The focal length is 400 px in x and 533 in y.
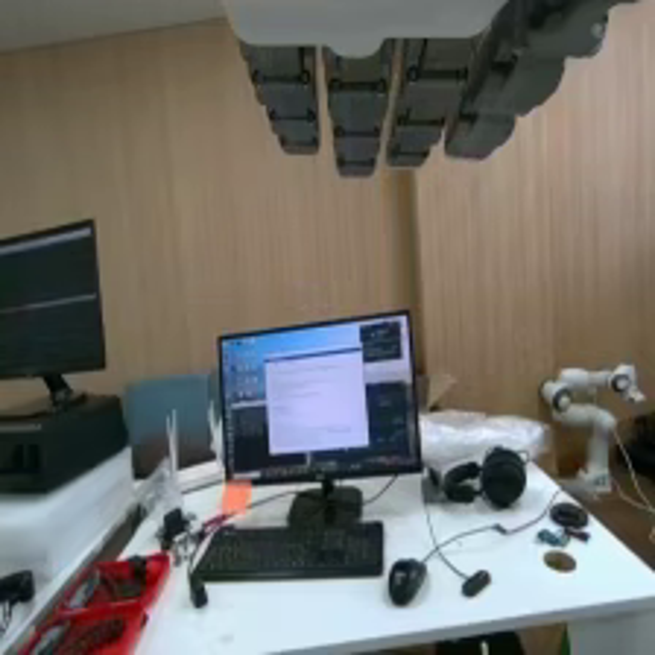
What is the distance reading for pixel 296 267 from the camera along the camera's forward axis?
2.68 metres

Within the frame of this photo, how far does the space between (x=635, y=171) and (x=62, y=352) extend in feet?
10.59

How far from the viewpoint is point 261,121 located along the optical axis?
262.3 cm

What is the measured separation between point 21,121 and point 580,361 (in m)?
3.85

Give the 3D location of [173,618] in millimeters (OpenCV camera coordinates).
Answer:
(-318, 444, 801)

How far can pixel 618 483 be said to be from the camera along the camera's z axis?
2.62 meters

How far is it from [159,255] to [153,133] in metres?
0.61

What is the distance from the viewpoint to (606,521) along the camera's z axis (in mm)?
2320

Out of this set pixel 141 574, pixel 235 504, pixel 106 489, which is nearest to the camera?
pixel 141 574

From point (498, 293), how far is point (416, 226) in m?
0.60

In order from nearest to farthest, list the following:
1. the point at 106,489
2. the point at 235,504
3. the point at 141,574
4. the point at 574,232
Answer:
the point at 141,574 → the point at 235,504 → the point at 106,489 → the point at 574,232

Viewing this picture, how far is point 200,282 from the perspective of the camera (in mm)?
2666

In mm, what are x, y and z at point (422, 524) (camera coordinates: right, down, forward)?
(222, 367, 979)

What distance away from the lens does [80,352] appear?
3.629 feet

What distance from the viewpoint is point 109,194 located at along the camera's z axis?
2.63 meters

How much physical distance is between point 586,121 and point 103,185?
317.5 centimetres

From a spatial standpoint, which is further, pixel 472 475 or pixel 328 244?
pixel 328 244

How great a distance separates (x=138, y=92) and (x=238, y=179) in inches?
30.51

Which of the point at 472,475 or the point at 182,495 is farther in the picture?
the point at 182,495

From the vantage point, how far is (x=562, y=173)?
2596 millimetres

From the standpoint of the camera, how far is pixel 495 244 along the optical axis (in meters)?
2.45

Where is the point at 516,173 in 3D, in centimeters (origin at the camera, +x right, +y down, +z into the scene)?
(113.0, -70.3, 244.2)

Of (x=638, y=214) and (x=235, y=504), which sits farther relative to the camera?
(x=638, y=214)
